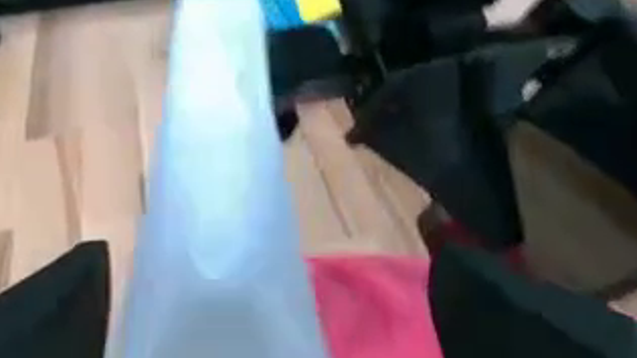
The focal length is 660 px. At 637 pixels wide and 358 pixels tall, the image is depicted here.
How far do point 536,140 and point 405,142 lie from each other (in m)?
0.05

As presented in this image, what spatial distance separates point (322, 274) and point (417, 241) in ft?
0.27

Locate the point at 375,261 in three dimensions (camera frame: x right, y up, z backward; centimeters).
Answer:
(2.9, -4.5, -37.2)

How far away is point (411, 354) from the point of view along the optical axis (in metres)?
0.34

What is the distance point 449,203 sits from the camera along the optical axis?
0.919ft

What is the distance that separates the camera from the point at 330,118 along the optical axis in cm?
50.8

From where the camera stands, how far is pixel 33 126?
49.2 centimetres

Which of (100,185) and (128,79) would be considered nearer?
(100,185)

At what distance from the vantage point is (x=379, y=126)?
0.932ft

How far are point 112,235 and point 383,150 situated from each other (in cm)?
20.4

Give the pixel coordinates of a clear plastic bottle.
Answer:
[219,259]

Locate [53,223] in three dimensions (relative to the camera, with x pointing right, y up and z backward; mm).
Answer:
(-176, -30, -417)

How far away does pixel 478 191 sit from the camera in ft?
0.90

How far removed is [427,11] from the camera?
280mm

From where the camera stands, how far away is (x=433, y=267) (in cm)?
11.0

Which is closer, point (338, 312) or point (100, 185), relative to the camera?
point (338, 312)

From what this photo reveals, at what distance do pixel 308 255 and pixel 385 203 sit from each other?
0.07 meters

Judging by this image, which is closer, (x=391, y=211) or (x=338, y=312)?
(x=338, y=312)
